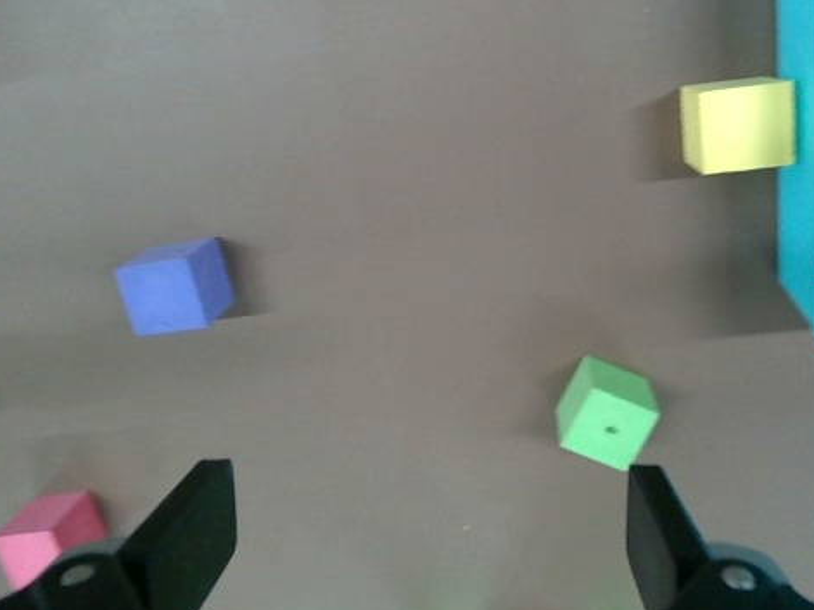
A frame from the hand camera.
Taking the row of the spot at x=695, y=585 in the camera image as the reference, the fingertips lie above it.
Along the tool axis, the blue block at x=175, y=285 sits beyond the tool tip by 0.365 meters.
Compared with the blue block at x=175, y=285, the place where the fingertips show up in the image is lower.
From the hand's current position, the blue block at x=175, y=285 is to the left.
